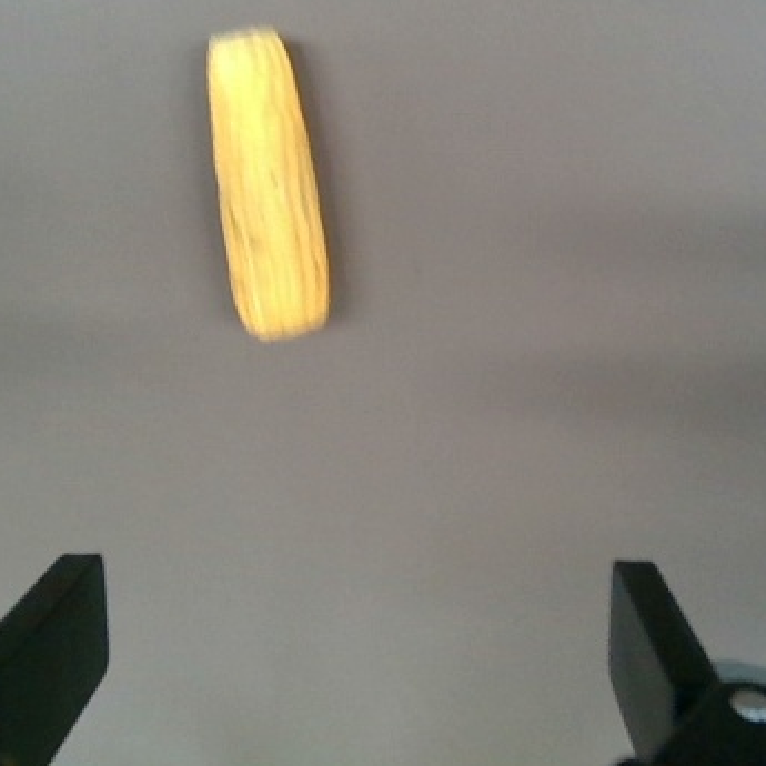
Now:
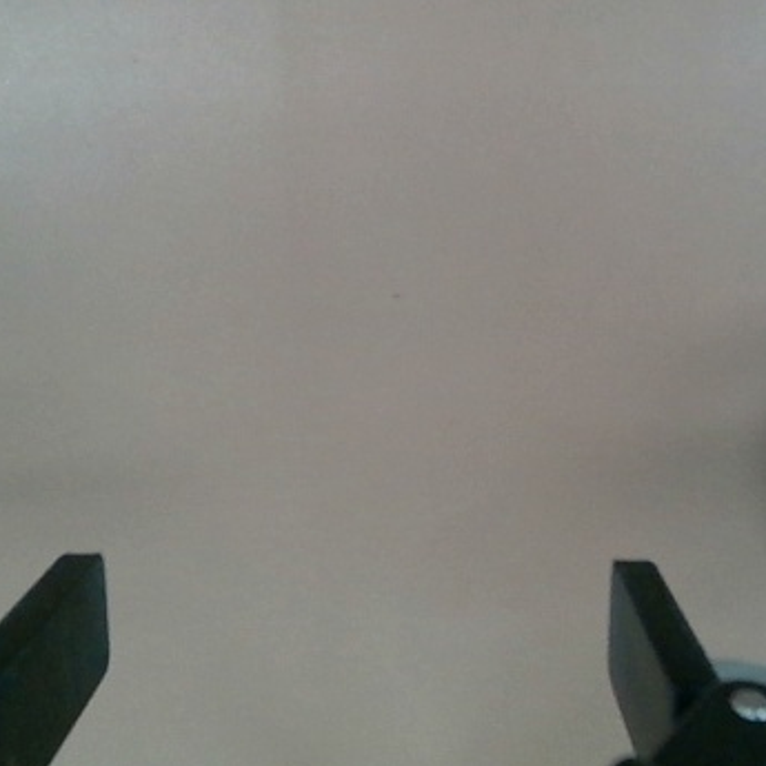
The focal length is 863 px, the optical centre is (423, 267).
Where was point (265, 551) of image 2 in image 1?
[228, 527]
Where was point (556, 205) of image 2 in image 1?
[618, 182]
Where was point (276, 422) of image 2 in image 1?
[256, 390]
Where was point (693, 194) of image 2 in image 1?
out of view
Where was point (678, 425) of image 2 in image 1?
[712, 444]
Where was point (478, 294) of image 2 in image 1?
[511, 273]
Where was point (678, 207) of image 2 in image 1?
[759, 202]
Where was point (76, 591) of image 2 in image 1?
on the gripper
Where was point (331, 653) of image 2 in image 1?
[291, 639]
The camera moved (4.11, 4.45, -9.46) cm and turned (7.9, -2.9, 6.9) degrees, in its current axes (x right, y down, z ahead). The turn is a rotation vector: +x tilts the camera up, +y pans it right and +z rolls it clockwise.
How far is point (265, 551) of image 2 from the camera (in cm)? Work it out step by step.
Same point in image 1: (228, 527)
Lens distortion: small
Without the rotation = (228, 527) rotated by (-7.9, 2.9, -6.9) degrees = (305, 680)
Disparity in y = 680 - 551 = 129 px
Pixels from centre = 680 - 267 = 413 px
Depth = (focal length * move down - pixels from centre * move ahead) / disparity = (863 * 4.45 - 413 * (-9.46)) / 129 = (3840.35 - (-3906.98)) / 129 = 7747.33 / 129 = 60.1 cm
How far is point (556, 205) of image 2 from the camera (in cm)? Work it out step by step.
Same point in image 1: (618, 182)
Lens distortion: small
Without the rotation = (618, 182) rotated by (-7.9, 2.9, -6.9) degrees = (659, 275)
Disparity in x = 659 - 556 = 103 px
Pixels from centre = 659 - 423 = 236 px
Depth = (focal length * move right - pixels from centre * move ahead) / disparity = (863 * 4.11 - 236 * (-9.46)) / 103 = (3546.93 - (-2232.56)) / 103 = 5779.49 / 103 = 56.1 cm
